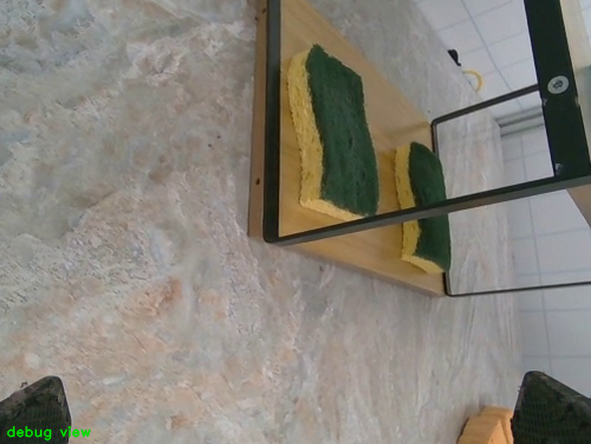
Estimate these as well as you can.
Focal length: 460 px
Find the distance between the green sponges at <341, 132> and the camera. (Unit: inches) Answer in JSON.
{"result_in": 12.6}
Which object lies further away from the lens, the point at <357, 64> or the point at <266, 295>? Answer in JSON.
{"result": "point at <357, 64>"}
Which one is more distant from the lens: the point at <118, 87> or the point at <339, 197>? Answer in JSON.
{"result": "point at <339, 197>"}
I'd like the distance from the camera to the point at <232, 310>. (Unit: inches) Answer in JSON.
{"result_in": 10.2}
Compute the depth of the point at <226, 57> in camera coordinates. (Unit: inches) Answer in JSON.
{"result_in": 11.6}
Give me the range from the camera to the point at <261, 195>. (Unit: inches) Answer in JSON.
{"result_in": 11.1}
